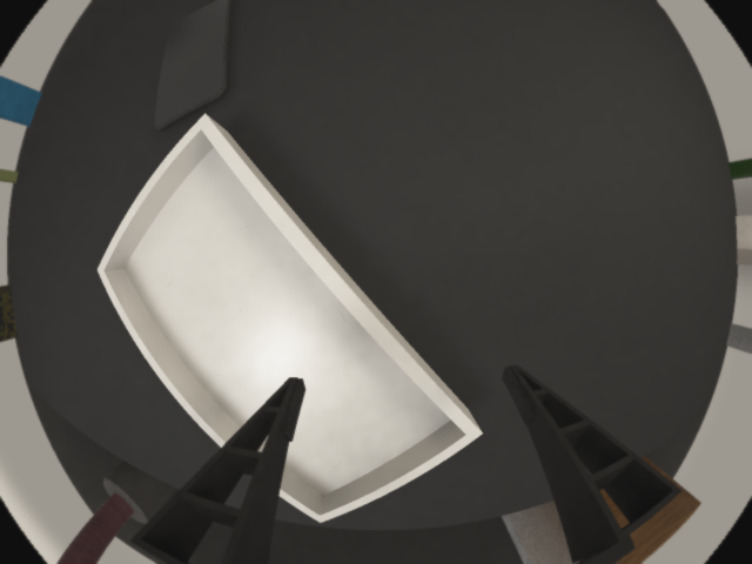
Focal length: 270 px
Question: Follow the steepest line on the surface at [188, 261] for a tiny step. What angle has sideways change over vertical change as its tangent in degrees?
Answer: 90

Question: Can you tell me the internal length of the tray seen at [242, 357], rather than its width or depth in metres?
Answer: 0.236

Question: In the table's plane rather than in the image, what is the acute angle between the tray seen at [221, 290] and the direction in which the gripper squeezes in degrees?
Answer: 52

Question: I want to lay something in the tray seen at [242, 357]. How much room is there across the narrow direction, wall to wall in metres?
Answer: 0.124

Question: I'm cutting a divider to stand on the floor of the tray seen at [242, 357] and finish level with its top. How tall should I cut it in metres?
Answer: 0.022

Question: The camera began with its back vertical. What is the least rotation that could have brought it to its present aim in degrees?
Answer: 84

